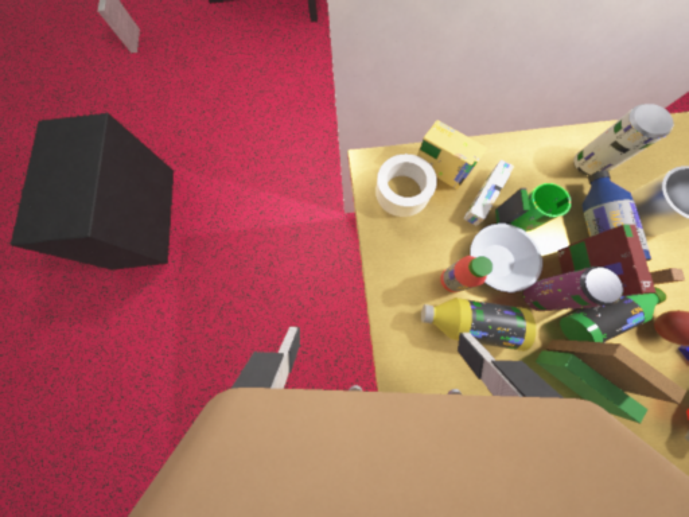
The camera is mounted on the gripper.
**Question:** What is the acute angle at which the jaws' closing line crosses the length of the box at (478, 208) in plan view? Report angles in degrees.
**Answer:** Roughly 59°.

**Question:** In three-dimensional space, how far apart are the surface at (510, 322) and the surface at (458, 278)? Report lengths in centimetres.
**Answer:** Roughly 10.1 cm.

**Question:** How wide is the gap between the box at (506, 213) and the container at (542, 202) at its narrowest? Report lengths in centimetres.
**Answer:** Roughly 1.3 cm.

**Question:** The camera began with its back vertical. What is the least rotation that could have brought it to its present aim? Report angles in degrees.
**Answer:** Roughly 75°.

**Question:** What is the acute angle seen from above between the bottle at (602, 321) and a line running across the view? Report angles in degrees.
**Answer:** Roughly 24°.

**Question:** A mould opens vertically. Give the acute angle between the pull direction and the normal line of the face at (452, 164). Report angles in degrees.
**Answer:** Roughly 90°.

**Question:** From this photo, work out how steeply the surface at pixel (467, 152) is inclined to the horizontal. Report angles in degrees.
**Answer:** Roughly 1°.

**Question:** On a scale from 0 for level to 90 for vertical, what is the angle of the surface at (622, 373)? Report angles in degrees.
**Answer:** Roughly 90°.

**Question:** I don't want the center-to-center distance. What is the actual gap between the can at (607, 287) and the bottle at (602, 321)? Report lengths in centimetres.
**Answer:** Roughly 1.7 cm.

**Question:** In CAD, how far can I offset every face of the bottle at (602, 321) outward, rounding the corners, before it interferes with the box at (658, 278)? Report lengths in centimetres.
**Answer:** Roughly 1.5 cm.

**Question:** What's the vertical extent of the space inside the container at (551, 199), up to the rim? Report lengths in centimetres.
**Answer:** Roughly 7.0 cm.

